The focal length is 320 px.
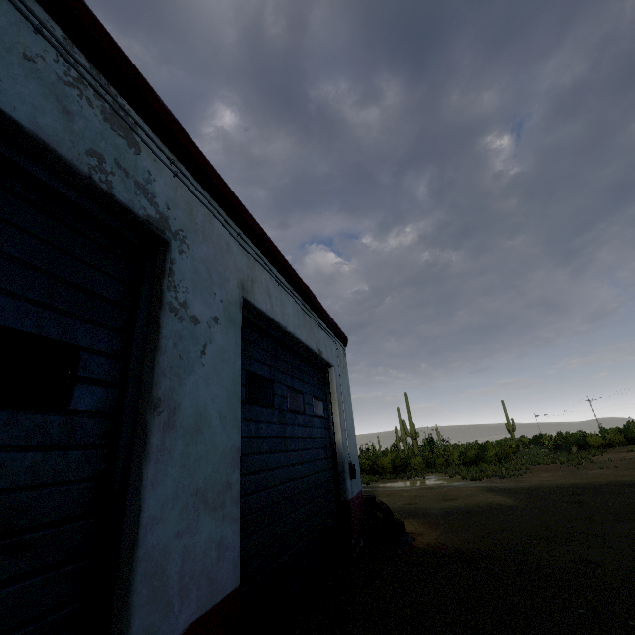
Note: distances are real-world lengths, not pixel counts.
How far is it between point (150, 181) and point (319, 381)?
4407mm

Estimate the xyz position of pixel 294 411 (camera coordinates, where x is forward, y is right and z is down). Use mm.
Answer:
(4418, -324, 1305)

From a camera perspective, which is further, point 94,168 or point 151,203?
point 151,203

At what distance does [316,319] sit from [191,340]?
3580 millimetres

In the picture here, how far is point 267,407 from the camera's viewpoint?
3668 millimetres

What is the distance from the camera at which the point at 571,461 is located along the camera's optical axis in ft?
63.4

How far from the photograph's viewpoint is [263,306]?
369 centimetres

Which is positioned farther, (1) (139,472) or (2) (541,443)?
(2) (541,443)

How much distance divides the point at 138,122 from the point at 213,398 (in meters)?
2.05

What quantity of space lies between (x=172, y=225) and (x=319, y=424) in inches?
161

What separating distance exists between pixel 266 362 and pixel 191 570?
2.18m

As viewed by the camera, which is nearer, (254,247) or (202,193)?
(202,193)

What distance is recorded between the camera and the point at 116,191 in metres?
1.94

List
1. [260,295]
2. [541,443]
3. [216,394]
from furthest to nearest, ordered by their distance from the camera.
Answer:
[541,443] → [260,295] → [216,394]

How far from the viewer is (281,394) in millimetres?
4109

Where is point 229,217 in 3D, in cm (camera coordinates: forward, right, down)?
(330, -91, -104)

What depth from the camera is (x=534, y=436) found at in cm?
4850

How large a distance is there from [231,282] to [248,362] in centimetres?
91

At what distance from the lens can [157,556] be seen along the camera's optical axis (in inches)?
67.8

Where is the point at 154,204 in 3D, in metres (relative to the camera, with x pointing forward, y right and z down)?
(2.24, -1.15, -0.79)

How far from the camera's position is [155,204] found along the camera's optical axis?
88.5 inches

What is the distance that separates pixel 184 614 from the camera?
1.82m

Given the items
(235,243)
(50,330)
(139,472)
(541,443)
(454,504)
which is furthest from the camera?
(541,443)
